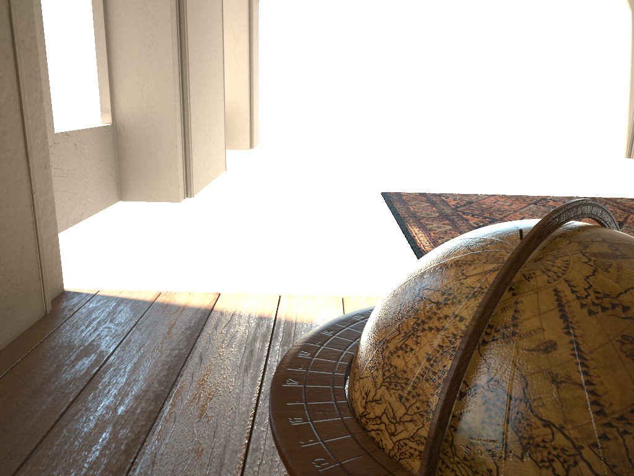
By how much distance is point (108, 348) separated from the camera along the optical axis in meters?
3.61

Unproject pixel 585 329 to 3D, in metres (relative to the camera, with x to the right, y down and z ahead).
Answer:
(0.45, 0.14, 0.93)

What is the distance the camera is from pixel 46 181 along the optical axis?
168 inches

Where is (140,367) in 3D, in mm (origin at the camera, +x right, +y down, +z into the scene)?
(-1083, 726, 3376)

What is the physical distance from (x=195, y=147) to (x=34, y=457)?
22.5 ft

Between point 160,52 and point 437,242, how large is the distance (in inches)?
185

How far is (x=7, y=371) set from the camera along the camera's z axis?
10.8 feet

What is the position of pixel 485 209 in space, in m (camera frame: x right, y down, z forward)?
(2.51, -0.59, 8.21)

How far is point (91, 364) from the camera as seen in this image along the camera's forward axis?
3399mm

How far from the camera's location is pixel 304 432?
112 cm

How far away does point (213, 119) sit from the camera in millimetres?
10287

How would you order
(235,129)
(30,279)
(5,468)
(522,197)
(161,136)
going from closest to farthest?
(5,468)
(30,279)
(161,136)
(522,197)
(235,129)

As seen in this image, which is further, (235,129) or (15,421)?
(235,129)

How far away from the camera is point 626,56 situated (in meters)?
16.4

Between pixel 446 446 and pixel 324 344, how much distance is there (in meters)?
0.59

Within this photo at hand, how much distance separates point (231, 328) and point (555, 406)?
10.6 ft

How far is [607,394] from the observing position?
2.88ft

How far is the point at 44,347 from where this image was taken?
3601mm

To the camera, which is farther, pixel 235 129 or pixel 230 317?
pixel 235 129

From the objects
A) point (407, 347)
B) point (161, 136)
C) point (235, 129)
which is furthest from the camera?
point (235, 129)

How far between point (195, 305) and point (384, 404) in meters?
3.45

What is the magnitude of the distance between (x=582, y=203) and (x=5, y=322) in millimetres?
3613
